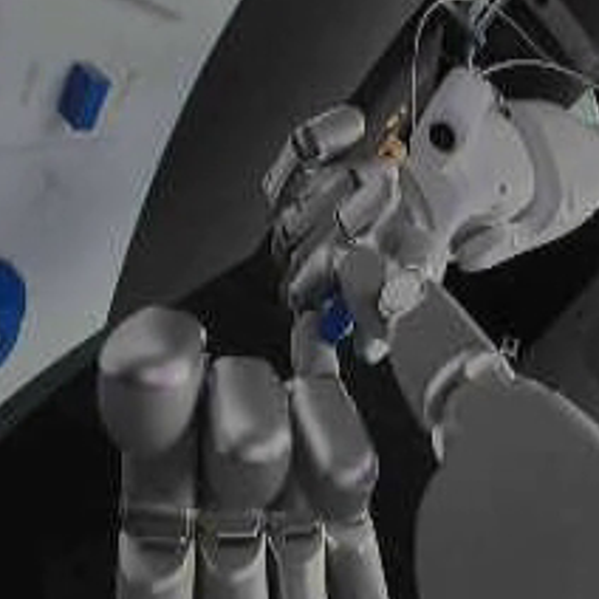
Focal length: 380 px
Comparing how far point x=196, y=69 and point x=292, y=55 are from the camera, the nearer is point x=196, y=69.
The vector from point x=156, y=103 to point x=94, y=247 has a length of 0.096 m.
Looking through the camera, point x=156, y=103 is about 0.248 m away.
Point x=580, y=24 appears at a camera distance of 0.821 m.
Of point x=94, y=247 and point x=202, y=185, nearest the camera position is point x=94, y=247.
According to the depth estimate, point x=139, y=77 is 0.217 m from the camera.
